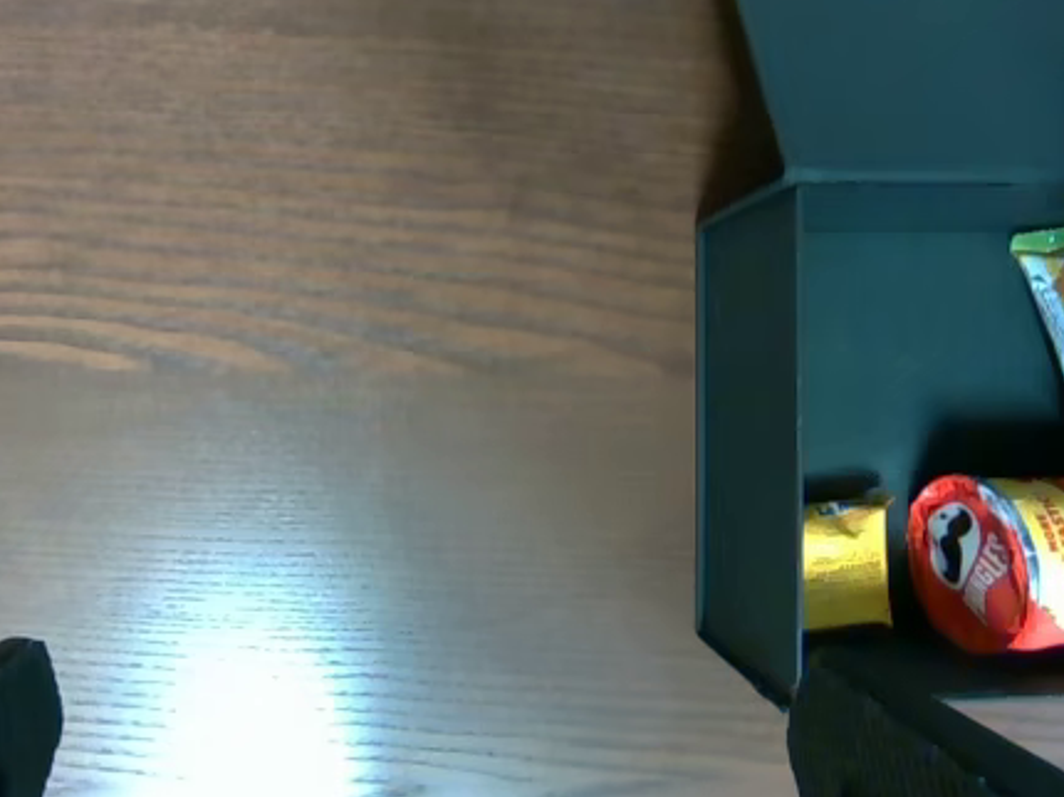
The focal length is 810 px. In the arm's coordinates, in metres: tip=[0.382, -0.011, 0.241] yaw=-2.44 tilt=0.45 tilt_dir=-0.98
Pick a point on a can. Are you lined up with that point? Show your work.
Can: pixel (1052, 563)
Going straight down, the gripper lands at: (384, 475)
Gap right in the image ≈ 0.238 m
Gap up in the image ≈ -0.022 m
Image right, in the arm's axes = (cos(yaw), sin(yaw)) = (cos(-2.44), sin(-2.44)) = (-0.764, -0.645)
Image up, in the arm's axes = (-sin(yaw), cos(yaw)) = (0.645, -0.764)
Move = gap right × image right + gap up × image up = 0.238 × (-0.764, -0.645) + (-0.022) × (0.645, -0.764) = (-0.196, -0.137) m
Goal = tip + move = (0.382, -0.011) + (-0.196, -0.137) = (0.186, -0.148) m
Distance to move = √((-0.196)² + (-0.137)²) = 0.239 m
Lined up (within 0.02 m)? 0.239 ≥ 0.02, so no
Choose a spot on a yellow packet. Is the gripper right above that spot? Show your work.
Yellow packet: pixel (845, 525)
Going straight down, the gripper lands at: (384, 475)
Gap right in the image ≈ 0.187 m
Gap up in the image ≈ -0.015 m
Image right, in the arm's axes = (cos(yaw), sin(yaw)) = (cos(-2.44), sin(-2.44)) = (-0.764, -0.645)
Image up, in the arm's axes = (-sin(yaw), cos(yaw)) = (0.645, -0.764)
Move = gap right × image right + gap up × image up = 0.187 × (-0.764, -0.645) + (-0.015) × (0.645, -0.764) = (-0.153, -0.109) m
Goal = tip + move = (0.382, -0.011) + (-0.153, -0.109) = (0.229, -0.120) m
Distance to move = √((-0.153)² + (-0.109)²) = 0.188 m
Lined up (within 0.02 m)? 0.188 ≥ 0.02, so no
